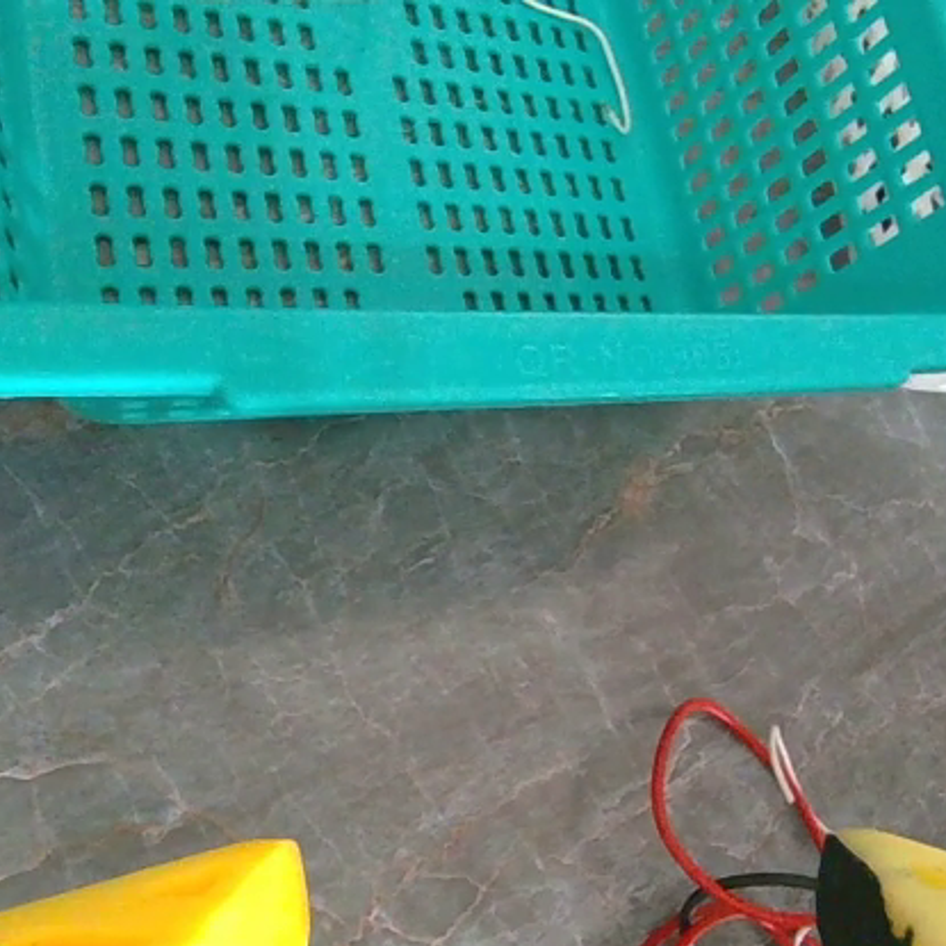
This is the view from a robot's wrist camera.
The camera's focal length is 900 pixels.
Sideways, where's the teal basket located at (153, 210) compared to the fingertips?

Should be 10.9 centimeters left.

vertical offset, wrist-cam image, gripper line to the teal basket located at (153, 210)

5.0 centimeters up relative to the gripper axis.

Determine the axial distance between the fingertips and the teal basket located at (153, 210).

18.3 centimeters or so.

